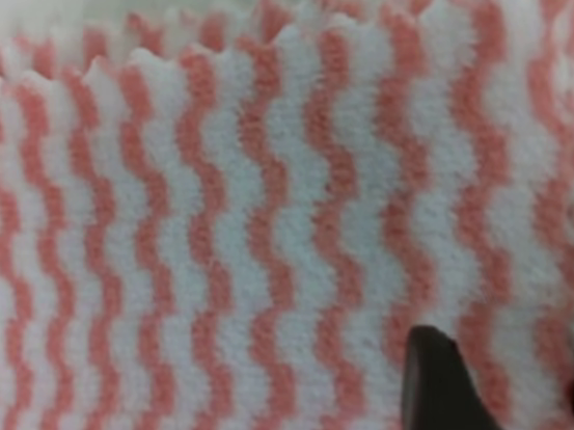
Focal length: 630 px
Tell me how far into the scene the surface at [295, 243] sits, measured from the camera. Roughly is fine. Use a full sentence.
Answer:
The photo places the surface at [295, 243] at a depth of 134 millimetres.
I'm checking: the surface at [332, 279] further than 80 millimetres from the camera? Write 1 for yes and 0 for no.
Answer:
1
please estimate depth for the surface at [3, 242]
Roughly is fine. Use a full sentence.
Answer:
Seen from the camera, the surface at [3, 242] lies at a depth of 155 millimetres.
From where this photo was taken, how far away is the surface at [351, 36]? Roughly is fine. Use a full sentence.
Answer:
The depth at the surface at [351, 36] is 128 millimetres.
Let me know the depth of the surface at [500, 49]. Roughly is fine. Use a full sentence.
Answer:
The surface at [500, 49] has a depth from the camera of 120 millimetres.
What's the straight distance from the surface at [500, 49] over to the surface at [332, 279]? Roughly is fine. Use a full sentence.
Answer:
The estimated distance from the surface at [332, 279] to the surface at [500, 49] is 54 millimetres.
Find the distance between the surface at [351, 36] and the surface at [500, 36]. Roughly is fine. Use a full sentence.
Answer:
The real-world distance between the surface at [351, 36] and the surface at [500, 36] is approximately 28 millimetres.
